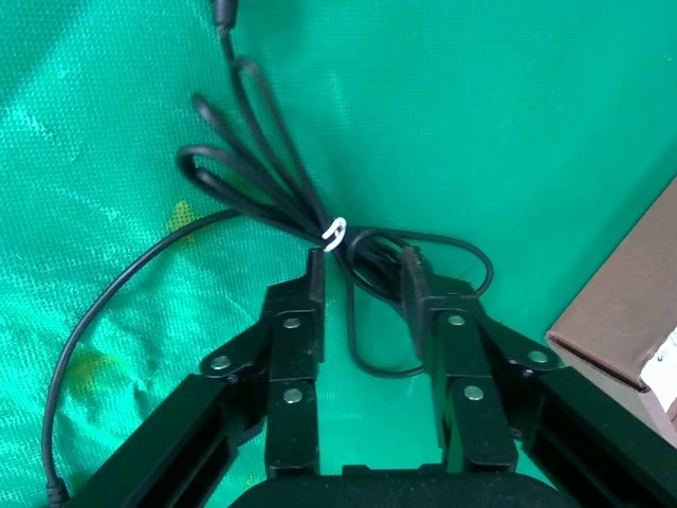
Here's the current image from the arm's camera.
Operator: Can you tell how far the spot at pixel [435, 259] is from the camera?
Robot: 20.3 cm.
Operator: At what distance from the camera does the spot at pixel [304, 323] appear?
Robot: 10.7 cm.
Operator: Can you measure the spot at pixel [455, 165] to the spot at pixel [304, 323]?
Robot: 11.3 cm.
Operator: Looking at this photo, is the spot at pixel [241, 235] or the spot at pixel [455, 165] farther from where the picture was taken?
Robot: The spot at pixel [455, 165].
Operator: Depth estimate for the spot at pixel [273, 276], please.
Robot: 17.4 cm.
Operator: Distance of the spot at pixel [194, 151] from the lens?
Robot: 14.4 cm.
